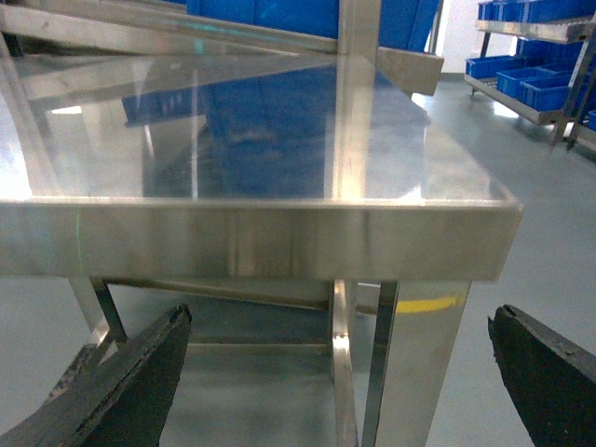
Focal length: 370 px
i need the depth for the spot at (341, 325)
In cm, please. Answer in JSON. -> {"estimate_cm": 87.8}
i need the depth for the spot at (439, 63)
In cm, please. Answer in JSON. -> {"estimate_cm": 69.4}
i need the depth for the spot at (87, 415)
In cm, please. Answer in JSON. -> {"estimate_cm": 6.4}
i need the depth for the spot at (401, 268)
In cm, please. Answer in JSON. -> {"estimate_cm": 18.0}
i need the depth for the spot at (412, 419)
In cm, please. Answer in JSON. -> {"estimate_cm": 23.8}
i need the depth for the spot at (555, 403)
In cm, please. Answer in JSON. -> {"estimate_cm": 7.7}
